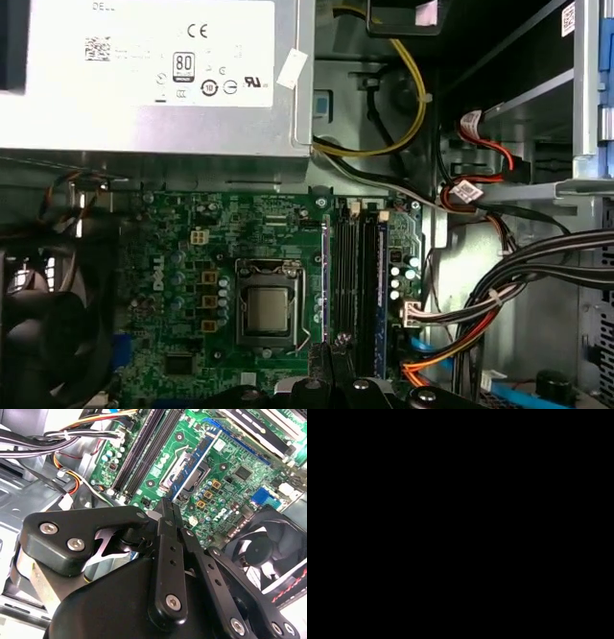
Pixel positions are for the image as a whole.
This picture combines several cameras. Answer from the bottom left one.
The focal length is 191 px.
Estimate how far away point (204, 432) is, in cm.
24.6
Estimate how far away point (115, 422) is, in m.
0.245
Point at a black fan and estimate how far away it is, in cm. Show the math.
Position in the image: (259, 548)
Edge pixels: (248, 567), (293, 524)
Apparent size = sqrt((293 - 248)^2 + (567 - 524)^2) = 62 px
Real size: about 6.8 cm
Distance from the camera = focal length * real size / apparent size = 191 * 6.8 / 62 = 20.9 cm
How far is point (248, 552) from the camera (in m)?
0.229
